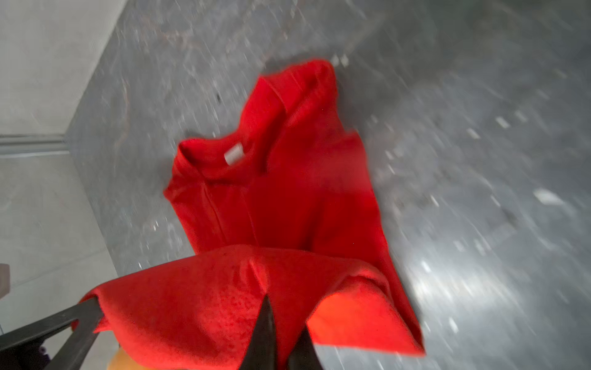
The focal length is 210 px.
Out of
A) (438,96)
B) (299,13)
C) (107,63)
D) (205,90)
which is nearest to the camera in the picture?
(438,96)

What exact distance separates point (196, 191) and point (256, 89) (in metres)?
0.138

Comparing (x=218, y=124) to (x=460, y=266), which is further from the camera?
(x=218, y=124)

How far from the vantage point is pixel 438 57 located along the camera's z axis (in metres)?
0.129

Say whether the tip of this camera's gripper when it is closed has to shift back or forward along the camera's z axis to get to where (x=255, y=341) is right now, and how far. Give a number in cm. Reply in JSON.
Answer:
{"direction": "back", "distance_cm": 2.7}

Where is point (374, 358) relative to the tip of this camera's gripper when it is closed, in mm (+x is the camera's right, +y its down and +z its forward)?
(87, 104, 103)

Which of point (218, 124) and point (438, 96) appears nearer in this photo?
point (438, 96)

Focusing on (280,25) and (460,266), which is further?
(280,25)

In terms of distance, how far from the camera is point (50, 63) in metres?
0.314

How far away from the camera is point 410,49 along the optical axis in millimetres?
136

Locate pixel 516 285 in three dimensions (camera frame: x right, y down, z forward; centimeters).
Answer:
(15.1, 6.1, 13.4)

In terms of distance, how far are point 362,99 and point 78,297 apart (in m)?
0.726

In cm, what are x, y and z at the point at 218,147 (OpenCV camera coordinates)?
(-7.3, -3.9, 23.1)

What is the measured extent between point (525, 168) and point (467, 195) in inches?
1.16

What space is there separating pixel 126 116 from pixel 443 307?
45.1 cm

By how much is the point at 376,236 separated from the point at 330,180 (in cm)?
5.5

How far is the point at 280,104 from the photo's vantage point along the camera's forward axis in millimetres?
173

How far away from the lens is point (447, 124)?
5.28 inches

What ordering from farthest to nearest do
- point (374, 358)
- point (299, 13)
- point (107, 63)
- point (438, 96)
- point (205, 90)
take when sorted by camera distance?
point (107, 63) > point (205, 90) > point (374, 358) > point (299, 13) > point (438, 96)

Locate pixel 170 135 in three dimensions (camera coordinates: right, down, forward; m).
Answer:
(-0.153, -0.063, 0.281)

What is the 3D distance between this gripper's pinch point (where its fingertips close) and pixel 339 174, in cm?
10.3

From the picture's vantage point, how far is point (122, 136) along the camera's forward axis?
34.9 cm

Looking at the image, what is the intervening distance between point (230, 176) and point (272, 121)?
0.076m

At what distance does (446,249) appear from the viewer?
0.149 m

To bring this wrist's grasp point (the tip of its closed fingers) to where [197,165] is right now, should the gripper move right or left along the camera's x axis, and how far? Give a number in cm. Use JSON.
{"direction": "left", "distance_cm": 10.1}

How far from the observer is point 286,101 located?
0.170 m

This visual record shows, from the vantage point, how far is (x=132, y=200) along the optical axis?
1.247 feet
